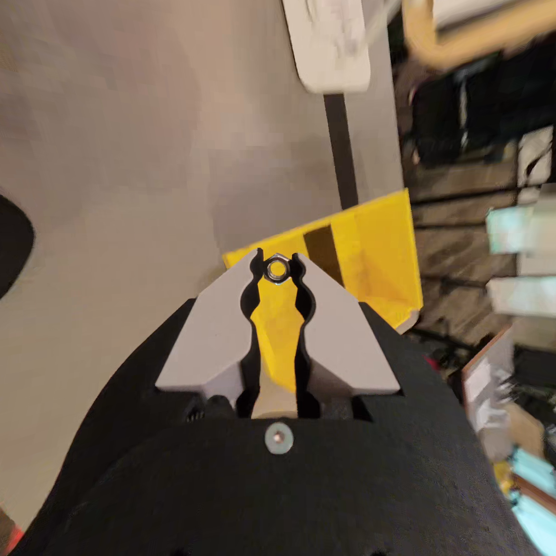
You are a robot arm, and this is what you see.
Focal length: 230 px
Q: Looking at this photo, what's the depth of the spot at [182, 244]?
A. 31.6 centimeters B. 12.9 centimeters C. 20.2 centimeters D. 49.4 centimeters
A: A.
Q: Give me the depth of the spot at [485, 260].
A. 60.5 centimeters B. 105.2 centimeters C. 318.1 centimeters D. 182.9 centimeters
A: C.
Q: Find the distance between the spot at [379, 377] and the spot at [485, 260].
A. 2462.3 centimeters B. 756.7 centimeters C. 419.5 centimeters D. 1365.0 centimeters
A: C.
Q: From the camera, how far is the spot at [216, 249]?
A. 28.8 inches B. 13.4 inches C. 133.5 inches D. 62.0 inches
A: B.
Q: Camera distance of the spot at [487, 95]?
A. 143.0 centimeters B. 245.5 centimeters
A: A.
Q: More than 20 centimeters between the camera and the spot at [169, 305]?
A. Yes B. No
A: A.
